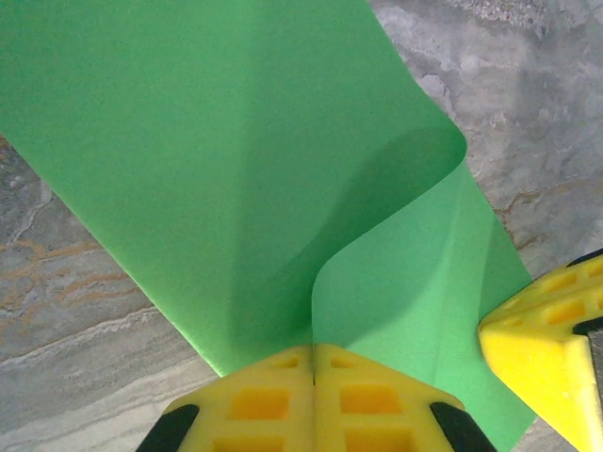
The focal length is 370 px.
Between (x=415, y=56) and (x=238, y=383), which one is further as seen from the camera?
(x=415, y=56)

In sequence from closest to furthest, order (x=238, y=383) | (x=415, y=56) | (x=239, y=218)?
1. (x=238, y=383)
2. (x=239, y=218)
3. (x=415, y=56)

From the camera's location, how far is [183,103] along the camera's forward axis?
89mm

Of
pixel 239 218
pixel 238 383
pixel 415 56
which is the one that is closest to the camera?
pixel 238 383

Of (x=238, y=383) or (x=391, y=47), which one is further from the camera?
(x=391, y=47)

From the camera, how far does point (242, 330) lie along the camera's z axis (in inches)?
3.74

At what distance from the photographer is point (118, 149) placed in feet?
0.276

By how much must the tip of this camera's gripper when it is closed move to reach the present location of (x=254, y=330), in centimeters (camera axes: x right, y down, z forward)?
(-1.5, -0.8, 0.3)

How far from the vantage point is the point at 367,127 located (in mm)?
107

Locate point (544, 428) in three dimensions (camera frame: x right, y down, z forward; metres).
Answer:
(0.087, 0.074, 0.134)

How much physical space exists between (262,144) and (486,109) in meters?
0.080

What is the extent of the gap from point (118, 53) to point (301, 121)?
0.046 metres

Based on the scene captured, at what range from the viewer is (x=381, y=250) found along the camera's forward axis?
106mm

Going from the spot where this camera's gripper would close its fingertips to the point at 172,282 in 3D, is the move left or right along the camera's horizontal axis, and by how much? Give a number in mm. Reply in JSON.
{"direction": "left", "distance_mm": 34}

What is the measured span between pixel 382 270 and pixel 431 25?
0.262ft

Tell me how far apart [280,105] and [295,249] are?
3.8cm

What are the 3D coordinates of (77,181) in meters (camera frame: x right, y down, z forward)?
(-0.052, -0.010, 0.083)

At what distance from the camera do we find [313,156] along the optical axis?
10.1 cm

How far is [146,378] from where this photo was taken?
0.089 meters

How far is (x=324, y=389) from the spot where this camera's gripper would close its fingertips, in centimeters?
2.5

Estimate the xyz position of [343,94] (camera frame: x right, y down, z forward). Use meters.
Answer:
(0.011, -0.037, 0.104)

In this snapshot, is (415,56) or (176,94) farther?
(415,56)

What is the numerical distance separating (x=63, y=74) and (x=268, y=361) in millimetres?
77

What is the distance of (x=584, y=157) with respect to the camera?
0.142 metres

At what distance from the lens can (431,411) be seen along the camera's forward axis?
6.0 centimetres

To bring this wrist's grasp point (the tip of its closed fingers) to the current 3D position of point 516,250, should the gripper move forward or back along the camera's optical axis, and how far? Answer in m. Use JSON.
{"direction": "forward", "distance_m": 0.037}

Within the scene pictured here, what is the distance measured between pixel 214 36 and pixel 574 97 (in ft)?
0.440
